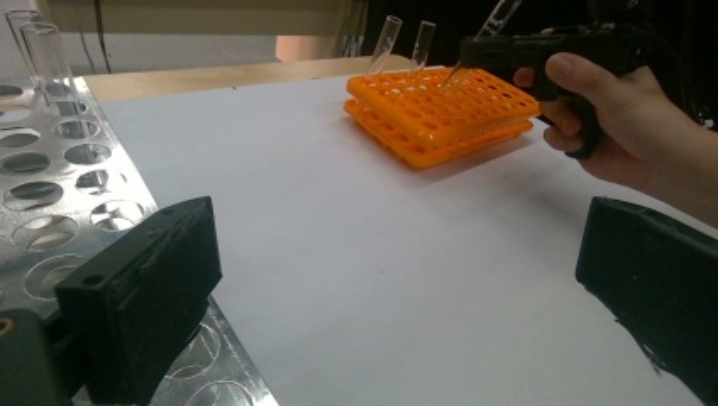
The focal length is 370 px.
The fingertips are 12.5 cm off the table.
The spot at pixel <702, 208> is 7.0 cm above the table.
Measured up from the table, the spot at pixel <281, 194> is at 0.0 cm.
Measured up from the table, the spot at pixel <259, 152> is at 0.0 cm.
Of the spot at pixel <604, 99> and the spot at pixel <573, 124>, the spot at pixel <604, 99> is higher.
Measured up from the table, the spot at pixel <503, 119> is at 4.6 cm.
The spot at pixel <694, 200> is 7.4 cm above the table.
